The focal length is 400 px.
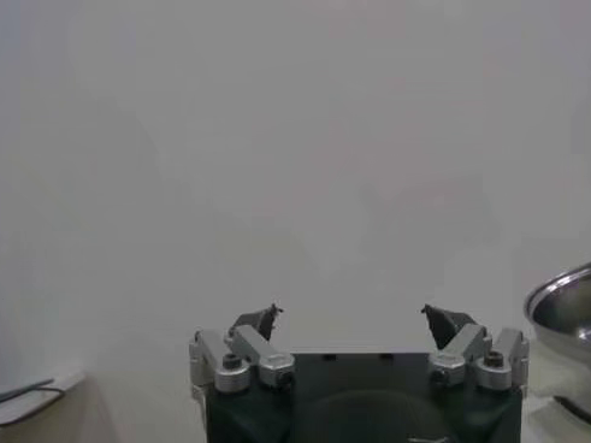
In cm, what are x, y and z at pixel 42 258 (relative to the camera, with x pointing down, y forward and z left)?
(6.2, 70.5, 42.6)

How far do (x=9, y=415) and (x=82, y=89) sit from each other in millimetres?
498

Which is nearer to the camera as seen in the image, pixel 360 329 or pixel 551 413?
pixel 551 413

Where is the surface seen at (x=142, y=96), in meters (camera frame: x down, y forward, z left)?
(-0.201, 0.662, 0.245)

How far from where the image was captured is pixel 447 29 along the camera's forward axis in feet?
1.919

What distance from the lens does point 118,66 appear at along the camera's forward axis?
0.663 meters

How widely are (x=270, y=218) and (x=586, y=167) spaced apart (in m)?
0.502

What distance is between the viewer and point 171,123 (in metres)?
0.660

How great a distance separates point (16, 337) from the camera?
72.3cm

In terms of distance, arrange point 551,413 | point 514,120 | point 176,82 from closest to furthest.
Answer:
point 551,413 → point 514,120 → point 176,82

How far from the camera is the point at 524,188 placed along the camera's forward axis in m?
0.589

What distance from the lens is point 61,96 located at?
67.9cm

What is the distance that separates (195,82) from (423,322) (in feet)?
1.749

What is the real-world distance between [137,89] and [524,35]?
0.610 m

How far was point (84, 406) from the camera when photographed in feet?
2.353

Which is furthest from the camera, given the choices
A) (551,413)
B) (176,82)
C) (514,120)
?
(176,82)

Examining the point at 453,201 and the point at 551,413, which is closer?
the point at 551,413

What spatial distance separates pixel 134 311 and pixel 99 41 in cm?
44.4

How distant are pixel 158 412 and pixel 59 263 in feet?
1.002

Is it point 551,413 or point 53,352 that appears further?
point 53,352

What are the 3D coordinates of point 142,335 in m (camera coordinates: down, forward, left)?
(0.193, 0.694, 0.258)

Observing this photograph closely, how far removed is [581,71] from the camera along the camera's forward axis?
1.831 feet

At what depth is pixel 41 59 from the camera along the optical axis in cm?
67.9
